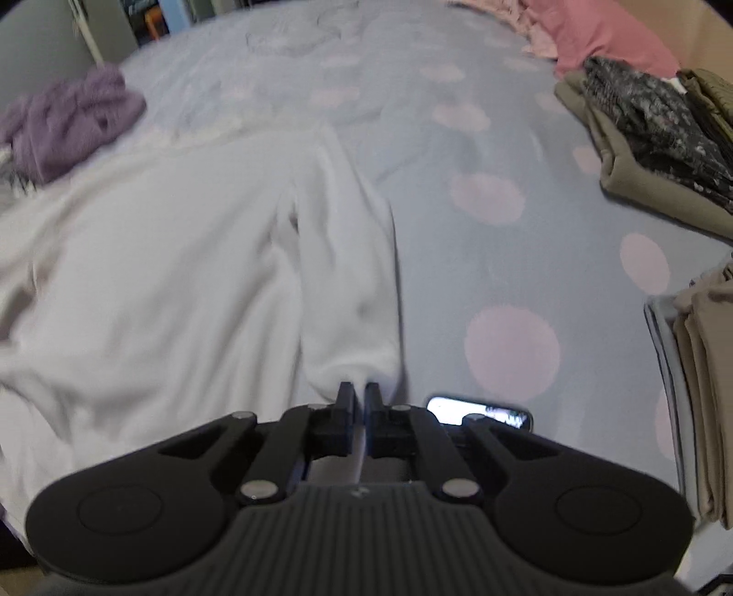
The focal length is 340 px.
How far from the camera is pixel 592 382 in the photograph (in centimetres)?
21.2

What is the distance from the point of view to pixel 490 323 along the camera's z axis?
242 millimetres

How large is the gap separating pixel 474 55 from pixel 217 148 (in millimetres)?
492

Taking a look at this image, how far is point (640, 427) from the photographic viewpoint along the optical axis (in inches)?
7.41

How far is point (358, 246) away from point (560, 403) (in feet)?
0.648

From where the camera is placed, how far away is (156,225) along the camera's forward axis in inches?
12.87

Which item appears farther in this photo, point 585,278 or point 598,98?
point 598,98

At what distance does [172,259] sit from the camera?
0.978 feet

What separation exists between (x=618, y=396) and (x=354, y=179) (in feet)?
1.005

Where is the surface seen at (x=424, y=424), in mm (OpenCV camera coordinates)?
(18, 32, 90)

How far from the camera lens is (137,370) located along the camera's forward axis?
24.8 cm

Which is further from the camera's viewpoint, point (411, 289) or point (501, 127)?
point (501, 127)

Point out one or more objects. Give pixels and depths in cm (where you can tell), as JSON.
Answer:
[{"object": "lit phone", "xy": [482, 409]}, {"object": "white fleece garment", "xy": [183, 275], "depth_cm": 28.7}]

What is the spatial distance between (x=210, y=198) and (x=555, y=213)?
0.358 metres

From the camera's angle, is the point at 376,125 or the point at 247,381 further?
the point at 376,125

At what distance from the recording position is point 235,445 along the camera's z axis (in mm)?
73

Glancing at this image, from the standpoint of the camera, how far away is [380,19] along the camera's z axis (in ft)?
2.117

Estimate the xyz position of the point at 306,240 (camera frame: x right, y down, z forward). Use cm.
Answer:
(-4.6, -5.9, 28.5)
